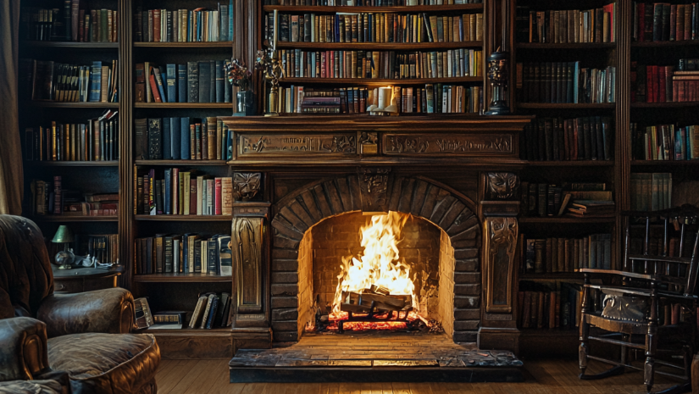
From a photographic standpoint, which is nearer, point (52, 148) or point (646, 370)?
point (646, 370)

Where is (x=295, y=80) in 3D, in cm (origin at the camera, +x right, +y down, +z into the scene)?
(-35, -75, 374)

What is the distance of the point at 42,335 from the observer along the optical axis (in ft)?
6.88

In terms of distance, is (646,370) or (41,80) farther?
(41,80)

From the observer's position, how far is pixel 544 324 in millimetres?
3797

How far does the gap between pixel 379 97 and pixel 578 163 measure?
1372mm

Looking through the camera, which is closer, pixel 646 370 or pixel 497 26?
pixel 646 370

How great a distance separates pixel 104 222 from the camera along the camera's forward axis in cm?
415

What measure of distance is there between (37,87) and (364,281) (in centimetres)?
256

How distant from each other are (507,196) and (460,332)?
2.95ft

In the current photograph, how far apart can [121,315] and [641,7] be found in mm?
3585

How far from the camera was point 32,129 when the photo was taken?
3.89 meters

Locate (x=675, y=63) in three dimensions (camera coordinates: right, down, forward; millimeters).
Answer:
(2253, -918, 3857)

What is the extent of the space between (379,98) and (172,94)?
55.6 inches

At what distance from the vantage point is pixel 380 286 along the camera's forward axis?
413 centimetres

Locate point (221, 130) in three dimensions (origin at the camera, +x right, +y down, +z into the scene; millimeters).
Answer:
(-847, -446, 3863)

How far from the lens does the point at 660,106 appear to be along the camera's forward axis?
144 inches

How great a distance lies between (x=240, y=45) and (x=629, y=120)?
256 cm

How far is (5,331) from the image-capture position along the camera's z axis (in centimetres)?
202

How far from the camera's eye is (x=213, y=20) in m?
3.84

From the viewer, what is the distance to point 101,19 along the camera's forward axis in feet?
12.7
